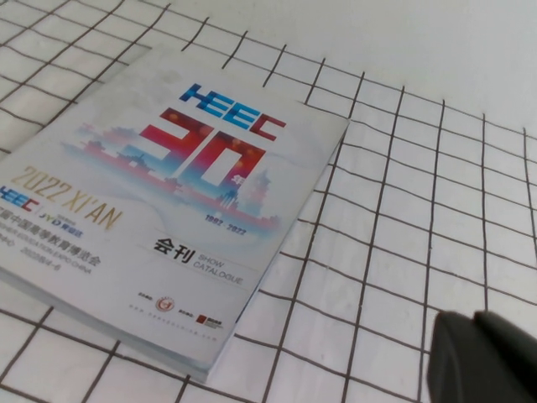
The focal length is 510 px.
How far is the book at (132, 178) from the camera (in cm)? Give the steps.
Physical span ≈ 21.4 cm
Edges: (41, 131), (276, 253)
Span in pixels = √((276 - 41)² + (253 - 131)²) = 265 px
Distance from the camera = focal length × physical span / span in pixels = 510 × 21.4 / 265 = 41.2 cm
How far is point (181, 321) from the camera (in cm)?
32.6
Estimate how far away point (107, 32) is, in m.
0.541
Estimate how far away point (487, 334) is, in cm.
10.1
